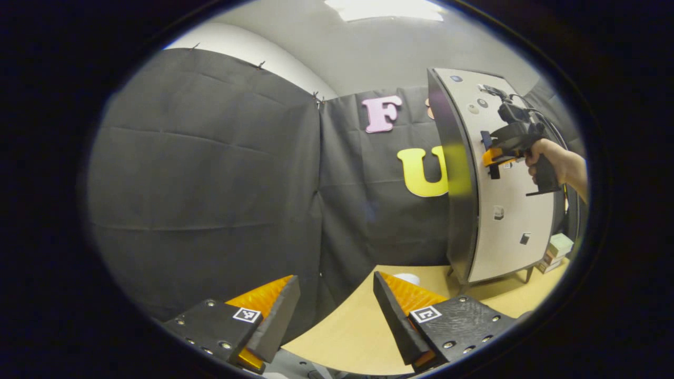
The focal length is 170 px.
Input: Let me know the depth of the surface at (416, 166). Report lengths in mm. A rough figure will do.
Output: 933 mm.
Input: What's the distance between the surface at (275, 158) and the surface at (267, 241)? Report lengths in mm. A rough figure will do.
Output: 526 mm.
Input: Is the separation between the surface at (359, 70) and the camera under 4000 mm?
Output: Yep.
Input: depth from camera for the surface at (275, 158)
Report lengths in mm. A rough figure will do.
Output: 912 mm.
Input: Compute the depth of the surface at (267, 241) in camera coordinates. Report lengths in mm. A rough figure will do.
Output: 781 mm.
